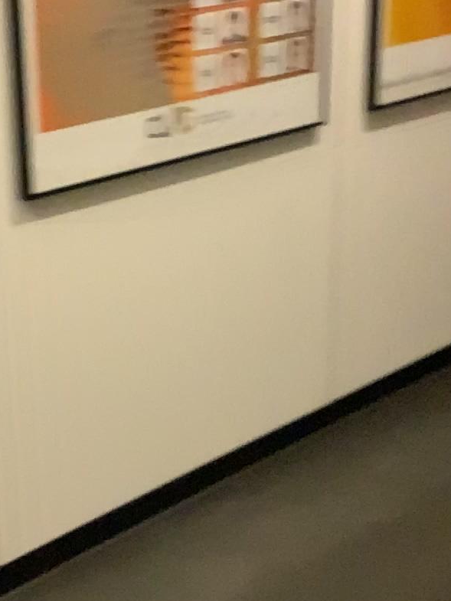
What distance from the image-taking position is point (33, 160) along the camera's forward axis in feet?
7.69

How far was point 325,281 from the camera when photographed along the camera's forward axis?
3.18 meters

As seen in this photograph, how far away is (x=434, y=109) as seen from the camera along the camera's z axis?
3370mm

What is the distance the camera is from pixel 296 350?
3160mm

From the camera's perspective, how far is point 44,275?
2.45 meters

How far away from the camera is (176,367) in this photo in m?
2.82

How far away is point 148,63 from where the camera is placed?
2.49 metres

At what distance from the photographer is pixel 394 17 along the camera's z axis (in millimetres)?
3108

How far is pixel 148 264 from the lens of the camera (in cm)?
267
